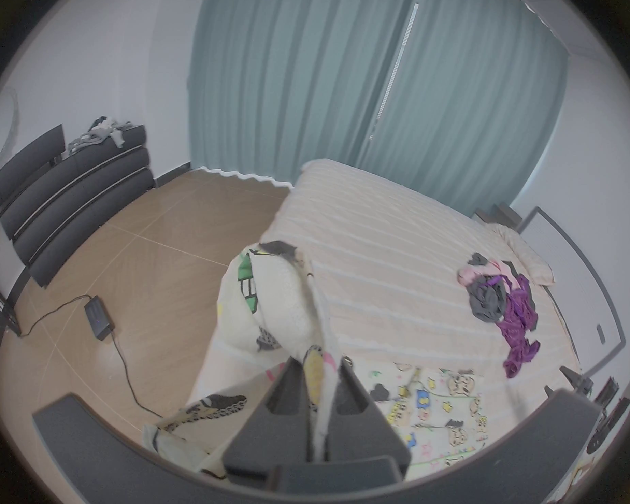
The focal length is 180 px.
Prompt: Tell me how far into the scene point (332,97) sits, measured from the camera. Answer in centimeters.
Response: 105 cm or so.

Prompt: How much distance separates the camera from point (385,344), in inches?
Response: Estimated at 12 in.

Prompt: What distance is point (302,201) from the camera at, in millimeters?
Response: I'd estimate 607 mm.

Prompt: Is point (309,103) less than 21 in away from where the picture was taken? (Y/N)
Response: N

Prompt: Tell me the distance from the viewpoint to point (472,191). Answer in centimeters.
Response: 129 cm.

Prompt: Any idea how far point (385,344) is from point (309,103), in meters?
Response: My estimate is 1.55 m.

